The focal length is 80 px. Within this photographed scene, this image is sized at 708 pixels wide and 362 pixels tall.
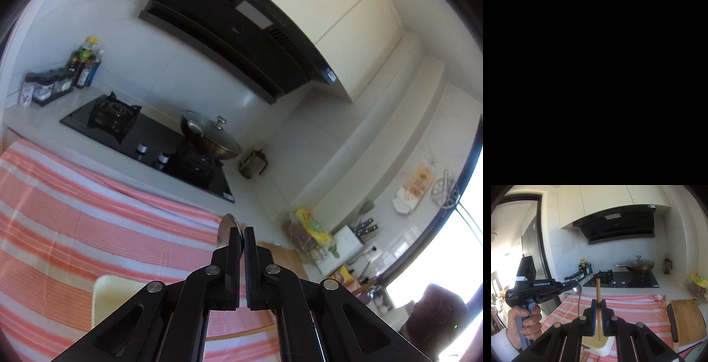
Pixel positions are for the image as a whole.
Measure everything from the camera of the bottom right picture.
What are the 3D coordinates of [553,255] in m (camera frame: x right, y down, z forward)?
(-0.484, -0.258, 0.791)

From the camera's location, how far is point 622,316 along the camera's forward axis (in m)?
0.460

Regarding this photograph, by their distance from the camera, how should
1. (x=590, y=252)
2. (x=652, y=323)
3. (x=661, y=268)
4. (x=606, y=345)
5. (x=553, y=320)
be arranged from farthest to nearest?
(x=590, y=252), (x=661, y=268), (x=553, y=320), (x=652, y=323), (x=606, y=345)

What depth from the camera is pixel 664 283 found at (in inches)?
23.02

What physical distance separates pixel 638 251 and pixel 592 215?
70.2 centimetres

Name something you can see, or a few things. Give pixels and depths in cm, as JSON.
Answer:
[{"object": "metal spoon", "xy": [578, 290], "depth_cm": 21.2}, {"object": "single wooden chopstick", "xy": [598, 294], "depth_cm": 12.3}, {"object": "bench", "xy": [633, 307], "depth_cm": 50.9}, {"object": "cream holder", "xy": [599, 347], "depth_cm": 21.1}]

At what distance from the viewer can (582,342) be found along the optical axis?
0.774 ft

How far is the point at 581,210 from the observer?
64.8 centimetres

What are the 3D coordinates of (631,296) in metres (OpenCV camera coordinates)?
(0.247, 0.126, 0.565)

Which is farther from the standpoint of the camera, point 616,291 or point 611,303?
point 616,291

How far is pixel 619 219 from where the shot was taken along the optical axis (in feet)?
2.299

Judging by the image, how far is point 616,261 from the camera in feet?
3.679

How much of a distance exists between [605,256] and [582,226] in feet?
1.728

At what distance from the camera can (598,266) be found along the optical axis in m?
1.258

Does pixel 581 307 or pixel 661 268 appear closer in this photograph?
pixel 581 307

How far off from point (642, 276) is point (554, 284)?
30.70 inches

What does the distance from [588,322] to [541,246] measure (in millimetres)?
933

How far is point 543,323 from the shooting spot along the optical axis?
0.481m
